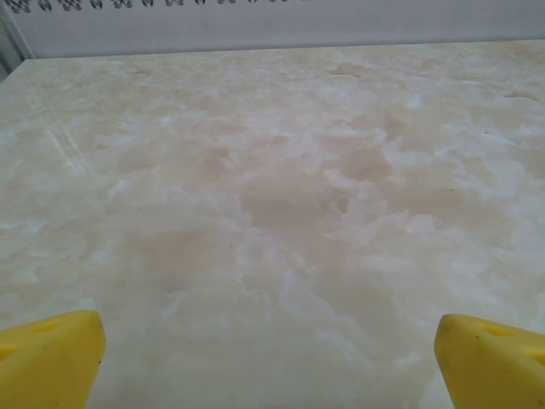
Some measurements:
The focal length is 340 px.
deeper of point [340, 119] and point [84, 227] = point [340, 119]
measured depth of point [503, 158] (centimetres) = 24.4
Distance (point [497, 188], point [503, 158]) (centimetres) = 3.5
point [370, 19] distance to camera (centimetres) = 36.9
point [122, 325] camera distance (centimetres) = 17.3
